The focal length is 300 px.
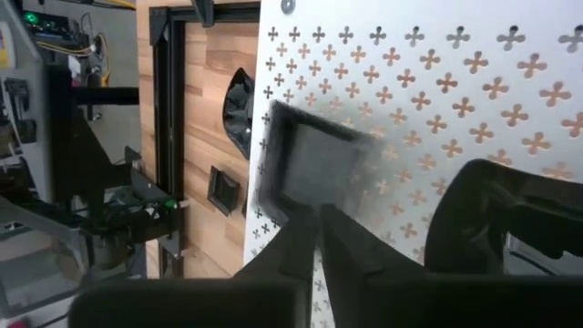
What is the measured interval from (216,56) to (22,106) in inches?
24.88

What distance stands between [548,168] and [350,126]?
74 millimetres

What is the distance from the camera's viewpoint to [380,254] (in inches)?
2.65

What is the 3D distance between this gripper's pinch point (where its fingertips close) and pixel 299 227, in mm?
28

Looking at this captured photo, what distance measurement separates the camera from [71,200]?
772mm

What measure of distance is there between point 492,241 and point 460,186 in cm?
1.6

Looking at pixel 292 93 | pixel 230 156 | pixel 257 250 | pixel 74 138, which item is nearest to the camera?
pixel 292 93

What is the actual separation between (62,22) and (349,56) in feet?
15.081

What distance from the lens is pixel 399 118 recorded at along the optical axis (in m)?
0.124

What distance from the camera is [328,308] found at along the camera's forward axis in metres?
0.170

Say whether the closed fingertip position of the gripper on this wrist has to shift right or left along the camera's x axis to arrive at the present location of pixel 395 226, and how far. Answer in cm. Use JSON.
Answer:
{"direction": "right", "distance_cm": 3.8}

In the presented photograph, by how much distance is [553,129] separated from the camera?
9.1 centimetres

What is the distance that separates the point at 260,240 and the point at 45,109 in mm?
680

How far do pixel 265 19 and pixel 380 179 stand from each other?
0.352 feet

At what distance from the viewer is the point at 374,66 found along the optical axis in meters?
0.127

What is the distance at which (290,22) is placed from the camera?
0.501ft

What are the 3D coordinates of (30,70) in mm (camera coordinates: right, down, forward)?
(-553, -205, 628)

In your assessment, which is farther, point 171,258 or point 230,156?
point 171,258

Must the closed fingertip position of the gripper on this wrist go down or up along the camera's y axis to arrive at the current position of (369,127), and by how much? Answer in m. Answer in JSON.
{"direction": "up", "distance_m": 0.036}

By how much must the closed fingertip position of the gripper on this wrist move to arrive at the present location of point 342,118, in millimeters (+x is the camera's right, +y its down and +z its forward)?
(15, -41, 33)

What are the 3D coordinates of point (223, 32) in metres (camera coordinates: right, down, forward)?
(-0.088, -0.180, 0.398)

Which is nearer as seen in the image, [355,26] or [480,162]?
[480,162]

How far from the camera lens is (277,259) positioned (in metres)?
0.065

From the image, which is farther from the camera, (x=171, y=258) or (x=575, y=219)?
(x=171, y=258)

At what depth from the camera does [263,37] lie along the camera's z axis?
0.166 m

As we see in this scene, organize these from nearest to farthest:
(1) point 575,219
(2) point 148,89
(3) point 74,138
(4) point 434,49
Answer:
(1) point 575,219 < (4) point 434,49 < (2) point 148,89 < (3) point 74,138

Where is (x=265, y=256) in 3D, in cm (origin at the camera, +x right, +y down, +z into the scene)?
(-0.5, 2.0, 6.7)
